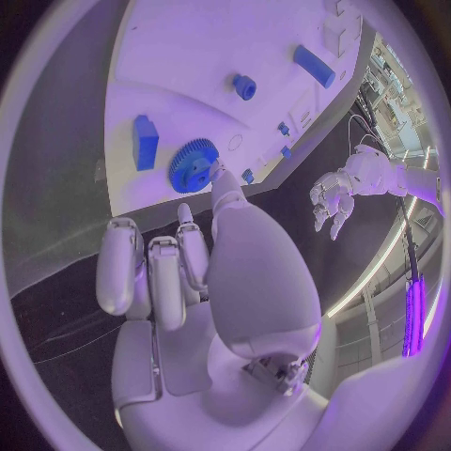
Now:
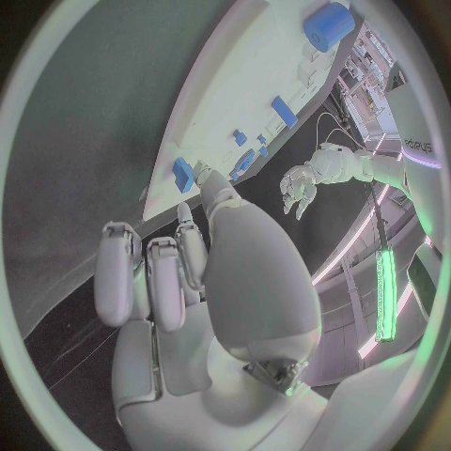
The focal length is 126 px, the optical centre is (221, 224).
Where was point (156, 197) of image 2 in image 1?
[122, 184]
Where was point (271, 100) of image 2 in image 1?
[292, 49]
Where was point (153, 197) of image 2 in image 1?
[117, 183]
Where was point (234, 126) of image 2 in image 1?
[233, 70]
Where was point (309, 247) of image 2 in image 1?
[331, 274]
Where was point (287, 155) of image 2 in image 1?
[313, 168]
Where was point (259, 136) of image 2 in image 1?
[281, 125]
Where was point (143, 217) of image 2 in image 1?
[112, 211]
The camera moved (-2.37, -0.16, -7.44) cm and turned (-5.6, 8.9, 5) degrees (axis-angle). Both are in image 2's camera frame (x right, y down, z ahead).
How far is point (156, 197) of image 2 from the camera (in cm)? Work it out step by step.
Match in image 1: (122, 184)
Lens distortion: too large to triangulate
Depth: about 14.9 cm
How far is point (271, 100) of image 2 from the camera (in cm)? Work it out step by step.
Match in image 1: (292, 49)
Lens distortion: too large to triangulate
Depth: about 12.5 cm
